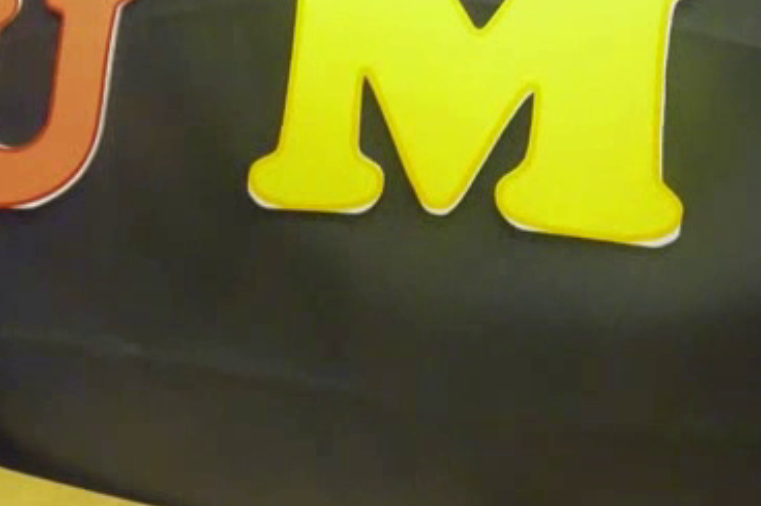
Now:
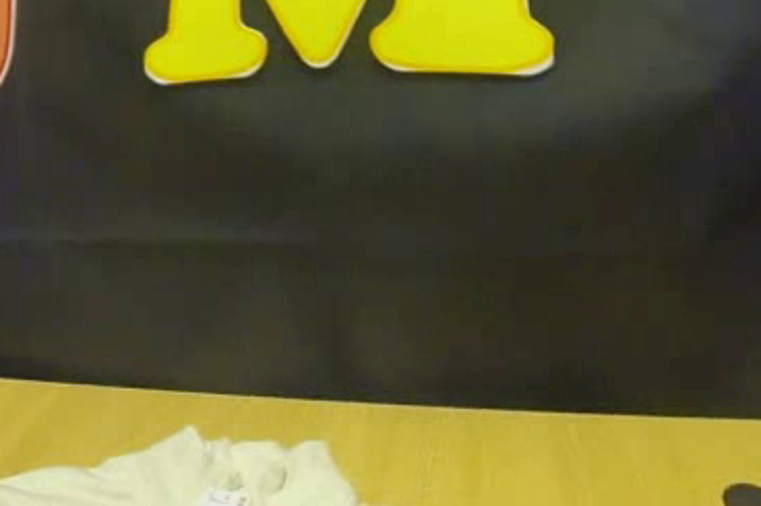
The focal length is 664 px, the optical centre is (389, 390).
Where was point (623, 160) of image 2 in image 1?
[730, 336]
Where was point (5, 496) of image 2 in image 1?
out of view
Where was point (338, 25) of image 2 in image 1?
[463, 169]
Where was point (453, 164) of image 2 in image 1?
[563, 328]
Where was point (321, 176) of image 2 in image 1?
[424, 327]
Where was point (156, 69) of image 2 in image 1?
[259, 189]
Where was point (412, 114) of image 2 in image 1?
[523, 272]
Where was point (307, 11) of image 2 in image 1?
[431, 147]
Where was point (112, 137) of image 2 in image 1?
[199, 250]
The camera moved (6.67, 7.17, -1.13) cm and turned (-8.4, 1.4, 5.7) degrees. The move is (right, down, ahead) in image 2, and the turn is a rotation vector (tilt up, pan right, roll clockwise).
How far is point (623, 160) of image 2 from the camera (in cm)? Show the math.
Match in image 1: (730, 336)
Lens distortion: too large to triangulate
Depth ≈ 52.3 cm
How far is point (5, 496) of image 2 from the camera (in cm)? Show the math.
Match in image 1: out of view, so can't triangulate
Depth ≈ 50.9 cm
